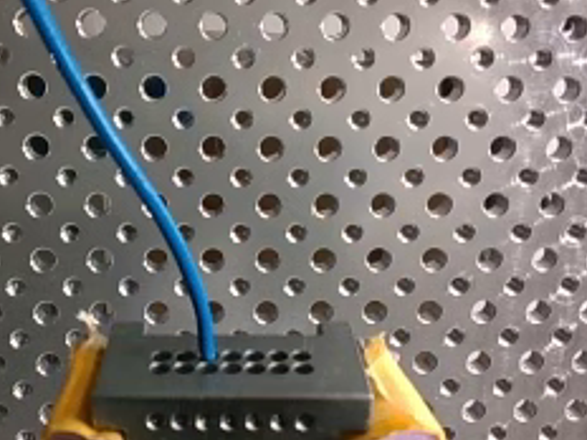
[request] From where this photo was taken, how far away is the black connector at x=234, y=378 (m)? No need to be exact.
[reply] 0.11 metres
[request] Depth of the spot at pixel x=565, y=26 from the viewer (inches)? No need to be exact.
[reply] 11 inches
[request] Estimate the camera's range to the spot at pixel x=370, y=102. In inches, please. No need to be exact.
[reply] 10 inches
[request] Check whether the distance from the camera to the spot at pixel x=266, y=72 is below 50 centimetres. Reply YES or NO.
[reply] YES
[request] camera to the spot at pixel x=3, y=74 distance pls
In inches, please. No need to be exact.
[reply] 10 inches
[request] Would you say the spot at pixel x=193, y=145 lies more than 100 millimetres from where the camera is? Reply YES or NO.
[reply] YES
